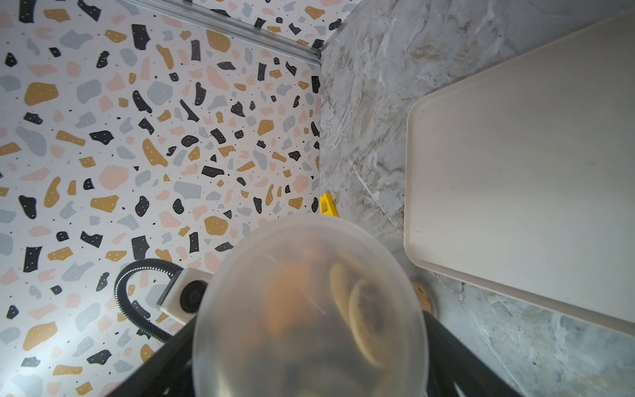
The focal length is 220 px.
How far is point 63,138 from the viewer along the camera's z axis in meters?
0.508

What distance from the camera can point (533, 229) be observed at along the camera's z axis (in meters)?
0.258

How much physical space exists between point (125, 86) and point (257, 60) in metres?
0.356

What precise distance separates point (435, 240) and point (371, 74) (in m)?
0.362

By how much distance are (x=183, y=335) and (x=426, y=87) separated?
0.450 meters

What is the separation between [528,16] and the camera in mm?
266

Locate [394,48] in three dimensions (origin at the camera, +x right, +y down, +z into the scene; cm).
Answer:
(16.5, -28.0, 44.8)

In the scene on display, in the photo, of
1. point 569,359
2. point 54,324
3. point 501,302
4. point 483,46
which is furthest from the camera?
point 54,324

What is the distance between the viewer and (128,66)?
1.814 ft

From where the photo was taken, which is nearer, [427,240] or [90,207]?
[427,240]

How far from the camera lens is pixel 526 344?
0.865 feet

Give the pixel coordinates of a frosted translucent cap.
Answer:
[309,309]

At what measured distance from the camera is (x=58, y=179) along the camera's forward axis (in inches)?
19.96

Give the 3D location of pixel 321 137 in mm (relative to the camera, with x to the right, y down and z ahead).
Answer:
(28, -176, 704)

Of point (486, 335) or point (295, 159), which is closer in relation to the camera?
point (486, 335)

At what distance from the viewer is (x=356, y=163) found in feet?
1.799

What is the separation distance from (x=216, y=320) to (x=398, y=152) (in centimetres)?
42.9

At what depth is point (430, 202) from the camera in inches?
14.56
